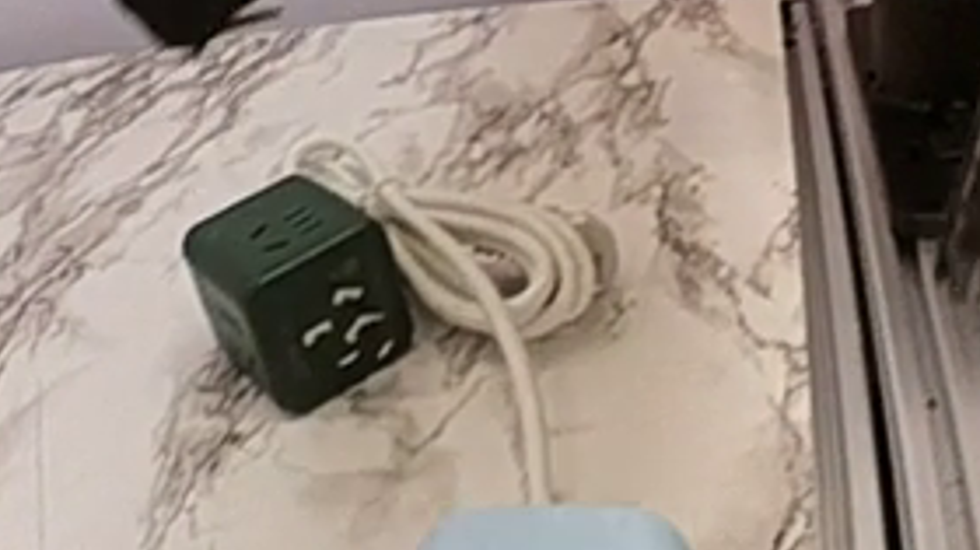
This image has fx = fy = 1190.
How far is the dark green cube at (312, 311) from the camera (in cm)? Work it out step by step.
Physical span ≈ 7.4 cm
Edge pixels: (256, 197), (351, 388)
Span in the image = √((351 - 256)² + (388 - 197)²) = 213 px
Distance = focal length · physical span / span in the image = 1190 · 7.4 / 213 = 41.3 cm
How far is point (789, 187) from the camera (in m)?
0.47
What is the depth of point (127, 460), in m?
0.39
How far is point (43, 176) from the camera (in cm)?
59.3
